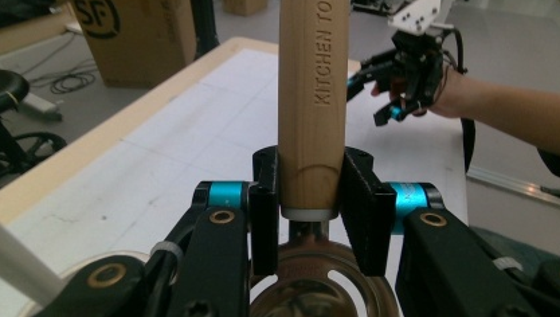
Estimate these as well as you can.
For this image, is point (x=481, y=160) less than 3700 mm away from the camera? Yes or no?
Yes

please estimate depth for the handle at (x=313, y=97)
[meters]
0.081 m

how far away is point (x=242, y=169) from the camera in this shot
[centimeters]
41.9 cm

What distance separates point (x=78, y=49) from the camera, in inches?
82.4 in

